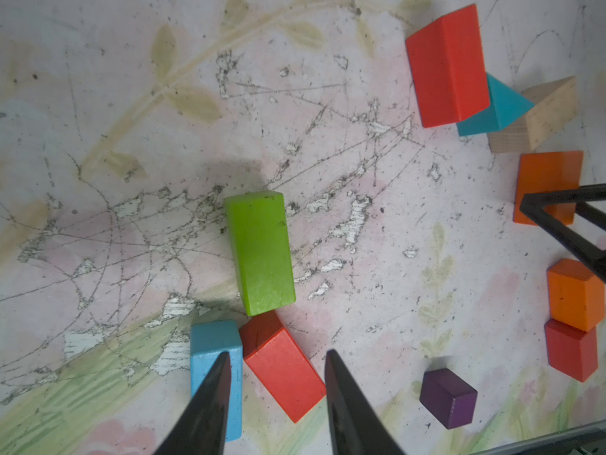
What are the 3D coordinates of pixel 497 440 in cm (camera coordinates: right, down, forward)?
(22.1, 22.8, 32.1)

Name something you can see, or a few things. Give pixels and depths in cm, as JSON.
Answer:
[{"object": "blue brick", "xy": [212, 342], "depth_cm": 14.3}, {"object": "red brick", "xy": [286, 374], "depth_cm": 15.6}]

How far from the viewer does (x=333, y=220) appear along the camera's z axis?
0.609ft

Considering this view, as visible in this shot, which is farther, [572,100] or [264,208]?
[572,100]

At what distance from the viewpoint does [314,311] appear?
193mm

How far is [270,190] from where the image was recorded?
16.3 centimetres

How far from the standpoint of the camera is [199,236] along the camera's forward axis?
0.15m

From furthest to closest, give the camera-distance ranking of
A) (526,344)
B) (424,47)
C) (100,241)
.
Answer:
(526,344) → (424,47) → (100,241)

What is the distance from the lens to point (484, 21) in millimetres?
210

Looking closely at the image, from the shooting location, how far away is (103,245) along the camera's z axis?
13.1cm

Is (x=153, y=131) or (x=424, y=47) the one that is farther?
(x=424, y=47)

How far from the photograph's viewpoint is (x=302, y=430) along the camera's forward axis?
0.21m

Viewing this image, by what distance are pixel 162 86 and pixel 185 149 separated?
32mm

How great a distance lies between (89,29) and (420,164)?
0.726ft

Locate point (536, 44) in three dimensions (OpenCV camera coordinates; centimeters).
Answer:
(19.9, -14.7, 23.6)

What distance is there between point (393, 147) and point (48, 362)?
0.25m

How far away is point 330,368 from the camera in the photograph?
0.09 meters

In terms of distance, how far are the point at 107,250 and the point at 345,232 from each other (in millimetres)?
151
